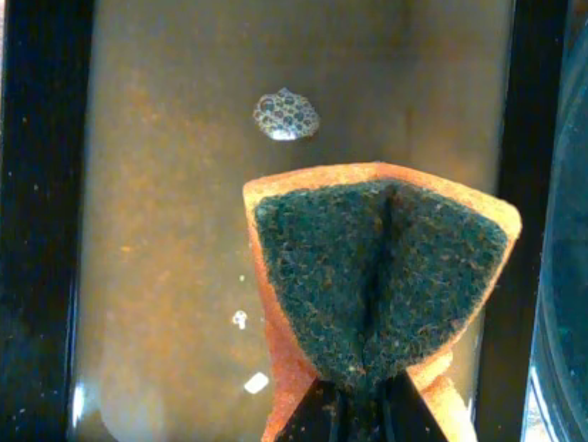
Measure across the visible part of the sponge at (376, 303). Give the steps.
True span ≈ 4.1 cm
Endpoints: (266, 311), (486, 297)
Span in the image = √((486 - 266)² + (311 - 297)²) = 220 px
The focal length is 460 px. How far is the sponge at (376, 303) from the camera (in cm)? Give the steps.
Depth = focal length · true span / span in the image = 460 · 4.1 / 220 = 8.6 cm
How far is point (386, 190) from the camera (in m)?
0.086
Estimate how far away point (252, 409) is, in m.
0.200
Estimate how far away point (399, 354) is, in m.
0.083
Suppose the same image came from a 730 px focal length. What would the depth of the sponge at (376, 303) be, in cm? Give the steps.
Depth = focal length · true span / span in the image = 730 · 4.1 / 220 = 13.6 cm
